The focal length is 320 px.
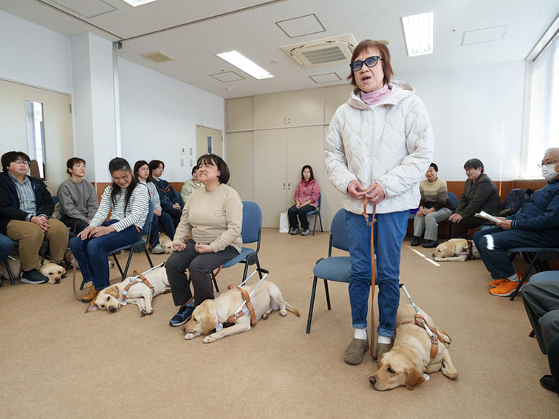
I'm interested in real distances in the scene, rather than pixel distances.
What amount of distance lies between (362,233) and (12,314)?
2767mm

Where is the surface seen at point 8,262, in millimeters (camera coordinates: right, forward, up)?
(-2800, 3286, -543)

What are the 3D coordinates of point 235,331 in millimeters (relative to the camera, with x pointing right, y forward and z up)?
(-292, 2166, -818)

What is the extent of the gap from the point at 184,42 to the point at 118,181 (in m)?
2.53

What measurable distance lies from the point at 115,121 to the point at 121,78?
2.68 ft

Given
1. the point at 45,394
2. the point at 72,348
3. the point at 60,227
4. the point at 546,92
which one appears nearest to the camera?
the point at 45,394

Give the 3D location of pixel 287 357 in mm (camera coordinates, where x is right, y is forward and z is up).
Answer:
(45, 1925, -876)

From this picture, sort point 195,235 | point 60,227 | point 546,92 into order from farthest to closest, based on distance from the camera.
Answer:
point 546,92, point 60,227, point 195,235

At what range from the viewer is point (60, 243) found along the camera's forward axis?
3.53 m

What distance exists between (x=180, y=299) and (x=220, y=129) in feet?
18.5

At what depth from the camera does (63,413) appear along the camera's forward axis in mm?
1449

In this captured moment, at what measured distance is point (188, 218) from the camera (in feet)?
8.44

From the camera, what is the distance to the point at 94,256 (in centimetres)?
273

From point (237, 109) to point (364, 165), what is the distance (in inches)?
243

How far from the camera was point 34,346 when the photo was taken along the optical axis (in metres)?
2.04

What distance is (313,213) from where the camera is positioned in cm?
642

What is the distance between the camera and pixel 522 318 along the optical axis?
2.48 meters

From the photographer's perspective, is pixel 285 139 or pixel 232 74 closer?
pixel 232 74

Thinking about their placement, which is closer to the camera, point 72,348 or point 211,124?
point 72,348

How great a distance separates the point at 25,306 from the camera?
269cm

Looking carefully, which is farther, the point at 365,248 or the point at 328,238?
the point at 328,238

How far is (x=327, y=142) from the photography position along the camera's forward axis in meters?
2.01

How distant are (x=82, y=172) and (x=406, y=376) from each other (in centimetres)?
413
